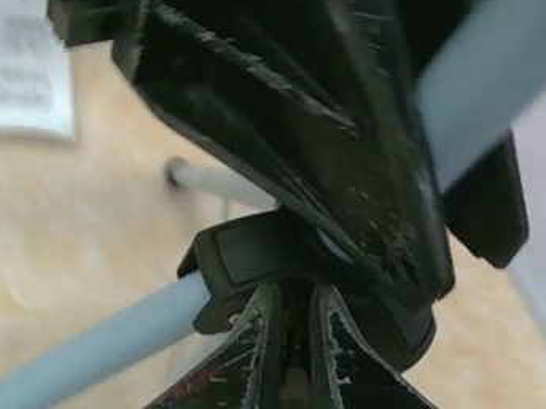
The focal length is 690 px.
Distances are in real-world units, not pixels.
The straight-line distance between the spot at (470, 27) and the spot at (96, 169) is 37.6 cm.
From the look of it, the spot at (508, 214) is 13.9 cm from the camera.
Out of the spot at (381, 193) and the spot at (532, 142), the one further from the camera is the spot at (532, 142).
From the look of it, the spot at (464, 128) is 12.1 cm from the camera.
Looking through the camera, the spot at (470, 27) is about 11.4 cm away.
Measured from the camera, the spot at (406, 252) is 12.8 cm away.
